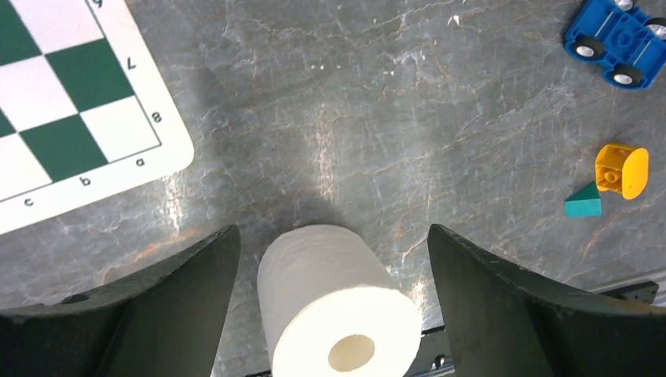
Suppose someone at the camera is told the white roll is rightward of the blue toy car. Were they told the truth?
(A) yes
(B) no
B
A curtain drawn across the picture starting from the left side would cover which first, the white roll or the blue toy car?
(A) the white roll
(B) the blue toy car
A
